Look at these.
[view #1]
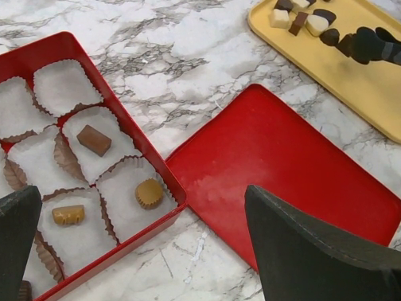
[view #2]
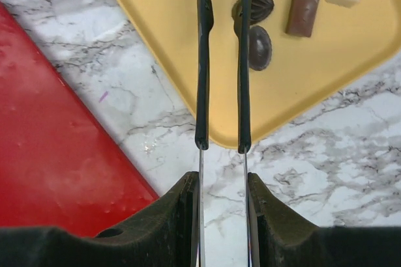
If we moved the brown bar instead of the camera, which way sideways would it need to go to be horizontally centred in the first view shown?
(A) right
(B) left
(A)
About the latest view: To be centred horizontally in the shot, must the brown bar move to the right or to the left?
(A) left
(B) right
(A)
